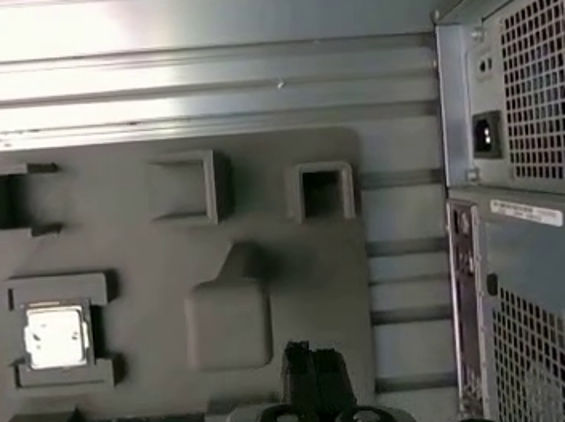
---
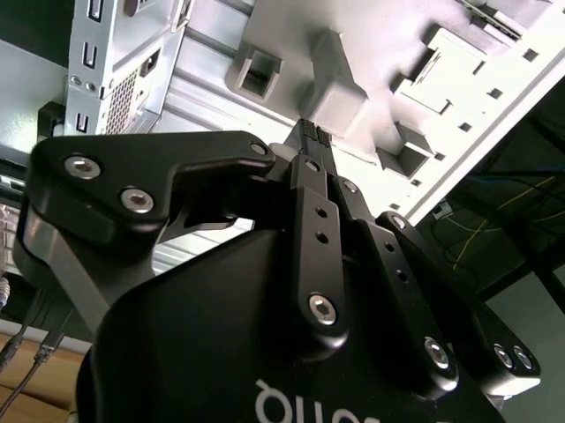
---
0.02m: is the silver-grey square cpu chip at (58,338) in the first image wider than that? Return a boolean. True
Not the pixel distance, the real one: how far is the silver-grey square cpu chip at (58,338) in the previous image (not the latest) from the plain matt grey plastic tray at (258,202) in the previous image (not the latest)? Roughly 0.132m.
